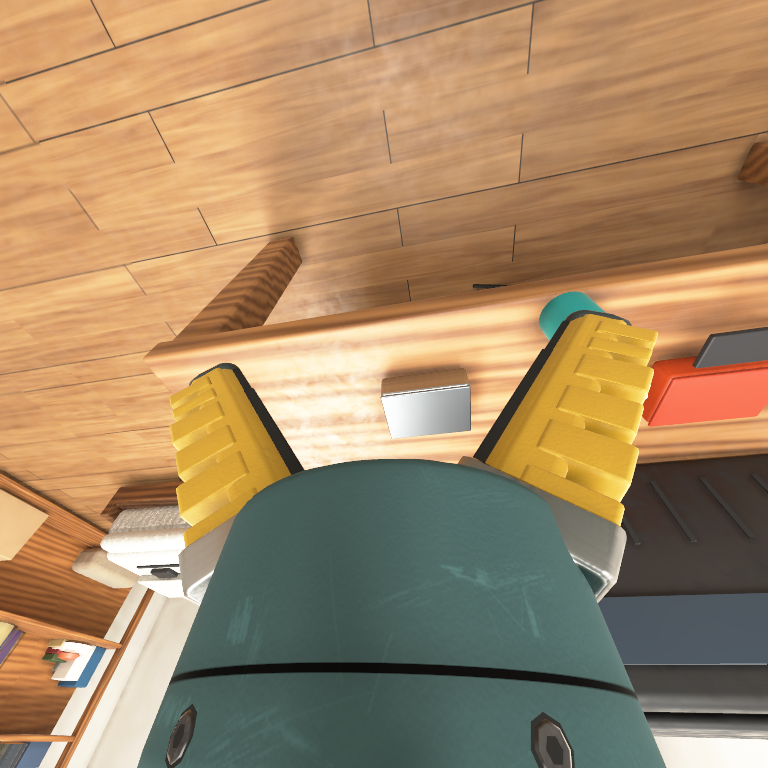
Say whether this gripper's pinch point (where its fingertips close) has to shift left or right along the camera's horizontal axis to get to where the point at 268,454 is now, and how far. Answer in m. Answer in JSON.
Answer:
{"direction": "left", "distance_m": 0.033}

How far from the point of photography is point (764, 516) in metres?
0.62

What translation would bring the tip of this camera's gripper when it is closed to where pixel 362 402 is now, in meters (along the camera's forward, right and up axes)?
(0.524, -0.049, -0.043)

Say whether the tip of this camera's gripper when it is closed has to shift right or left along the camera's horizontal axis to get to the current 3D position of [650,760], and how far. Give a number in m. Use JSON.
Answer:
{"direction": "right", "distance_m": 0.023}

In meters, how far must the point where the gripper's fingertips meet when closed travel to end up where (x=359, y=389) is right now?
0.50

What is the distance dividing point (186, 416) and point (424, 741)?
0.10m

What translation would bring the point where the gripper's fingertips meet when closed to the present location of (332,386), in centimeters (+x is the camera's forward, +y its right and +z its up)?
(49.7, -10.7, -1.0)

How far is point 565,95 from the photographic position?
2.898 feet

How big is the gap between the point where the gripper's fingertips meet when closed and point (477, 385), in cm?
51.8

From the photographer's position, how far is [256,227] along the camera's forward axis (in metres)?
1.13

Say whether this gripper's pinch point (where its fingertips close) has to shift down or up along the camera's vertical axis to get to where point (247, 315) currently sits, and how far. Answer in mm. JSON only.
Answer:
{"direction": "up", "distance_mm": 165}

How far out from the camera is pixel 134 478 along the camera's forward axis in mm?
2270

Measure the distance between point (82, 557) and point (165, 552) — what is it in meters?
1.77

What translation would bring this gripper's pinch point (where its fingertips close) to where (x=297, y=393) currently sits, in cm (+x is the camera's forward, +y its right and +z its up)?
(51.1, -18.1, -2.4)

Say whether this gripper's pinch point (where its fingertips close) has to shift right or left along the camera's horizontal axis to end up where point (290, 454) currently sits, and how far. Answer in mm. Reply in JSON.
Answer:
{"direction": "left", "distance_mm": 28}

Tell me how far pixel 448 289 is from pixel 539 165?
47.9 cm

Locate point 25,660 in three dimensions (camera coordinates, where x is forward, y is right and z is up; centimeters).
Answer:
(243.6, -282.6, -218.0)

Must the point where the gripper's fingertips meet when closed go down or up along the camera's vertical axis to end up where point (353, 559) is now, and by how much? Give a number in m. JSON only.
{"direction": "down", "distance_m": 0.025}

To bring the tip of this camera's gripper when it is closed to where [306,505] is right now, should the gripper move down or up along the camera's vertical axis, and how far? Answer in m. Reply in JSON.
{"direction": "down", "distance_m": 0.022}

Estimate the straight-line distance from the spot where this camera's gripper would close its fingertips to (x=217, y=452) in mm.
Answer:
65
